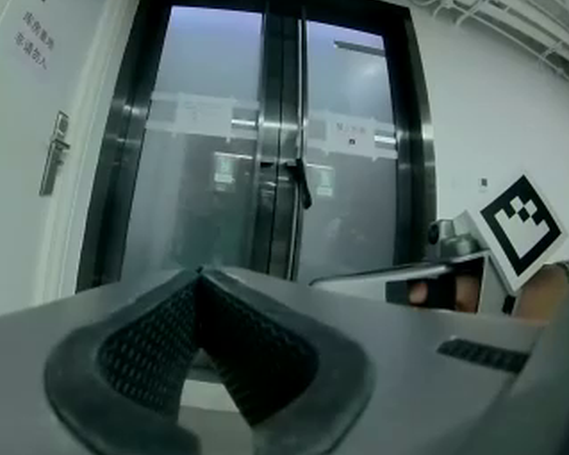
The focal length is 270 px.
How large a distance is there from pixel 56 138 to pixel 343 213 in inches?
57.21

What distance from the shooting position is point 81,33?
659 mm

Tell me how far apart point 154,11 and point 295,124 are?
1.17m

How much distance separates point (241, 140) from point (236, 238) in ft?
1.74

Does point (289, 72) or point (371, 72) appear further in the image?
point (371, 72)

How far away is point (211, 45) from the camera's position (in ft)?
4.33

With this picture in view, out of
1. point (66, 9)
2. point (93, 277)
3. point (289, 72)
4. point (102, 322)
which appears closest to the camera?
point (102, 322)

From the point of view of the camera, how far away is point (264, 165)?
1422mm

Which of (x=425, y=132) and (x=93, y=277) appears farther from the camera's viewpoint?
(x=425, y=132)

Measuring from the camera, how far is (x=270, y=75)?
1.40 metres

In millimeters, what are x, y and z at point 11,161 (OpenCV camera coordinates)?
(-796, -139, 520)

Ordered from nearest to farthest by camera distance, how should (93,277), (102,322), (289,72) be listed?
1. (102,322)
2. (93,277)
3. (289,72)

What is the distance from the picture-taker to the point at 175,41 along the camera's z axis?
125.5cm

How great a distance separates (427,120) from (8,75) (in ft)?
6.72

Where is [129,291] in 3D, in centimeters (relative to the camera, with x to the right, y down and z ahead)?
(-5.1, 2.5, 8.5)

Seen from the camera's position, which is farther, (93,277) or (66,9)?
(93,277)

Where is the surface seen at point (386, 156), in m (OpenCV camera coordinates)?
(0.630, -0.400, 1.650)

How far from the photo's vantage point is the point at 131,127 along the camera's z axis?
48.24 inches

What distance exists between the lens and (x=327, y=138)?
152.9cm

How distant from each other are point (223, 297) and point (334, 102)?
1657 millimetres

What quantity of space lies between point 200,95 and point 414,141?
1336mm

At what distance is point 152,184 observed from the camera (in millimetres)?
1297

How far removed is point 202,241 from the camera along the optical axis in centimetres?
139.7
